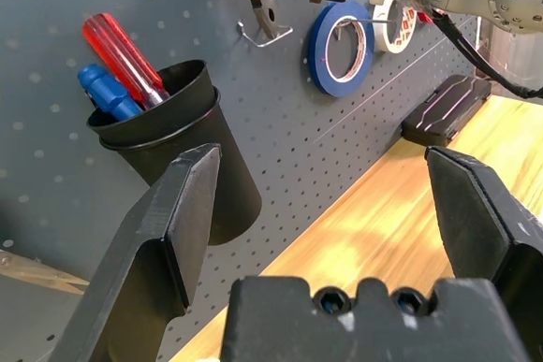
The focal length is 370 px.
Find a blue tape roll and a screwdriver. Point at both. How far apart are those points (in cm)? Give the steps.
Blue tape roll: pixel (338, 86), depth ~ 46.4 cm
Screwdriver: pixel (105, 34), depth ~ 25.4 cm
Difference across the image ~ 18.4 cm
Depth difference = 46.4 - 25.4 = 21.0 cm
Distance = sqrt(difference across the image**2 + depth difference**2) = sqrt(18.4**2 + 21.0**2) = 27.9 cm
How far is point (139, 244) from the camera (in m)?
0.077
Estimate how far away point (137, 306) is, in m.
0.073
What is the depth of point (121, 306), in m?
0.067
